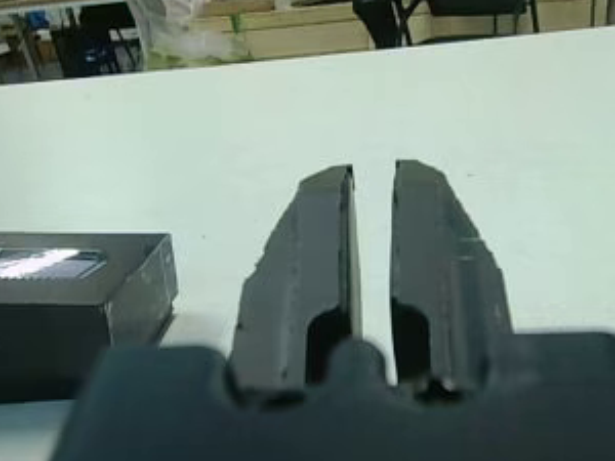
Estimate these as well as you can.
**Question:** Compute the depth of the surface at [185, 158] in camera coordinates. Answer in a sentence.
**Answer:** Seen from the camera, the surface at [185, 158] lies at a depth of 16.8 inches.

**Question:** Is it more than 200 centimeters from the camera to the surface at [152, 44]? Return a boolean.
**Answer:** true

